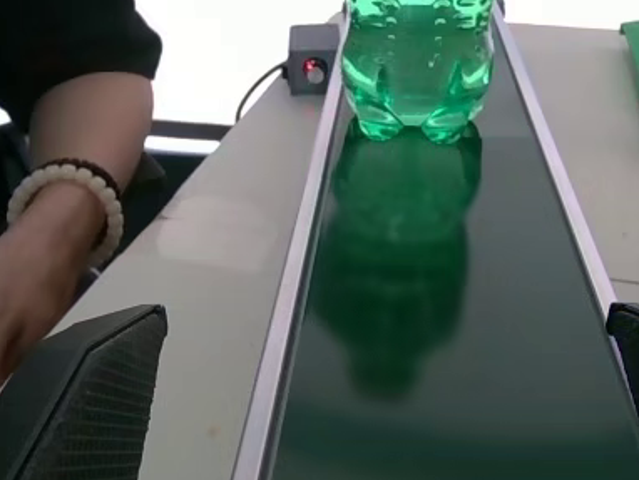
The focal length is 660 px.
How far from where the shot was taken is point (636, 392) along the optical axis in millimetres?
95

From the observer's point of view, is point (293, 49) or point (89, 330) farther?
point (293, 49)

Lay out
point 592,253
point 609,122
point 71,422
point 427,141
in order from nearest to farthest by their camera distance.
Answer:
point 71,422 → point 592,253 → point 427,141 → point 609,122

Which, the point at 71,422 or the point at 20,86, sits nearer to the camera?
the point at 71,422

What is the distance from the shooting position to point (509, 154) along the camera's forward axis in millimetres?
267

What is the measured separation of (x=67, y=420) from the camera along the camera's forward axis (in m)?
0.07

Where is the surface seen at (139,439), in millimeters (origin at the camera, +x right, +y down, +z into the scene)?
(-25, 28, 91)

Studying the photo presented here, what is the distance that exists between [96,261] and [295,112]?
0.17 metres

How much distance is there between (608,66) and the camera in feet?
1.66

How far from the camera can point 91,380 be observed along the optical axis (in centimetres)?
7.4

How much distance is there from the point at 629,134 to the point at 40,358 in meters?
0.42

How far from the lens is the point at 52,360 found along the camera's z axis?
0.249ft

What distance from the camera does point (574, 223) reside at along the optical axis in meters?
0.22

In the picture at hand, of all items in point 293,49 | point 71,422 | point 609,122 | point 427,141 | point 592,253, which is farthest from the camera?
point 293,49

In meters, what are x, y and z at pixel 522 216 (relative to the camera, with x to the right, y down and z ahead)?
(0.070, -0.008, 0.227)

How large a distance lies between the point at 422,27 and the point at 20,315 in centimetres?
27.4

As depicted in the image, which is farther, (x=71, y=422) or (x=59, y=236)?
(x=59, y=236)

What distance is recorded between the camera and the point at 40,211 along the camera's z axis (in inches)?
16.37

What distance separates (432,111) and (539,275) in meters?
0.09

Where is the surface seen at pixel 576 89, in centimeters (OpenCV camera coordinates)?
(18.5, -10.8, 47.7)

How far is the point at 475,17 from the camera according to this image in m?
0.24

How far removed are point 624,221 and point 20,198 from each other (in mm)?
367

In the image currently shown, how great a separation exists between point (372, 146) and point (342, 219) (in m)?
0.06
